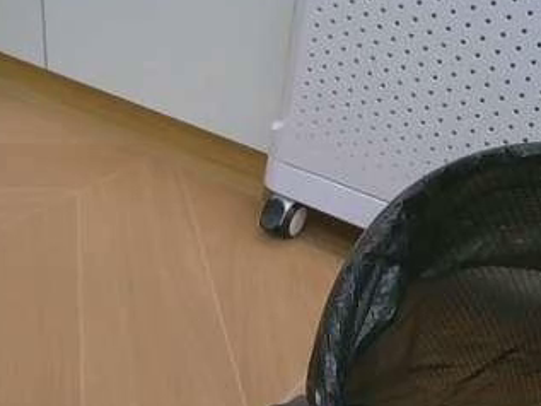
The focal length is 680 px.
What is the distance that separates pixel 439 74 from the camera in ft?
2.204

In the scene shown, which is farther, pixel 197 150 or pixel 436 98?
pixel 197 150

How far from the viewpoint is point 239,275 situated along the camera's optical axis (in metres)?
0.768

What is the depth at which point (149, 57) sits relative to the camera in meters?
0.912

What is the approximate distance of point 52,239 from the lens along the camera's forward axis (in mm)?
781

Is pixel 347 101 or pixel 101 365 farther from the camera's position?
pixel 347 101

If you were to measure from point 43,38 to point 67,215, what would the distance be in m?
0.320

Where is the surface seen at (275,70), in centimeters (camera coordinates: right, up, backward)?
(0.6, 15.6, -81.6)

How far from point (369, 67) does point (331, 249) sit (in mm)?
242

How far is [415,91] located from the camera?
691 mm

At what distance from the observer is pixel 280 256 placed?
31.90 inches

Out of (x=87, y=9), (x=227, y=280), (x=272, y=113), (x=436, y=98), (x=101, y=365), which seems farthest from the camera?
(x=87, y=9)

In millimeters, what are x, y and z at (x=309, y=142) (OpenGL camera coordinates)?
(45, 68, -778)

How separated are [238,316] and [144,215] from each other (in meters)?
0.220

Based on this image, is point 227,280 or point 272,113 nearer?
point 227,280

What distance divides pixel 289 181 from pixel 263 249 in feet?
0.291

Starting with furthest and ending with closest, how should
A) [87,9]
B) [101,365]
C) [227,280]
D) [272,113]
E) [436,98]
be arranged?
[87,9]
[272,113]
[227,280]
[436,98]
[101,365]

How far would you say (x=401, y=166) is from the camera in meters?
0.728

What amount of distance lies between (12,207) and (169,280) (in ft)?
0.772

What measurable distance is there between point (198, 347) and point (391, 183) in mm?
276

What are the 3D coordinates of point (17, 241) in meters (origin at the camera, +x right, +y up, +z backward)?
(-0.288, -0.045, -0.768)

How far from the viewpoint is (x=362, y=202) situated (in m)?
0.769

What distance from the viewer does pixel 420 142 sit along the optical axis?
0.707 metres
